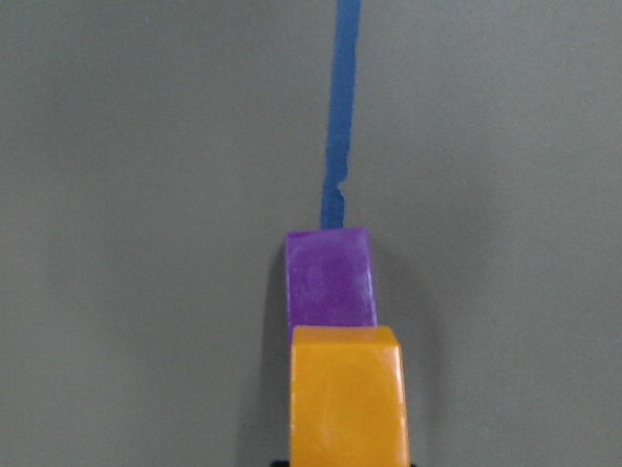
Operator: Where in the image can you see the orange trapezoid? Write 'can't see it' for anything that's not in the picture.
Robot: (347, 397)
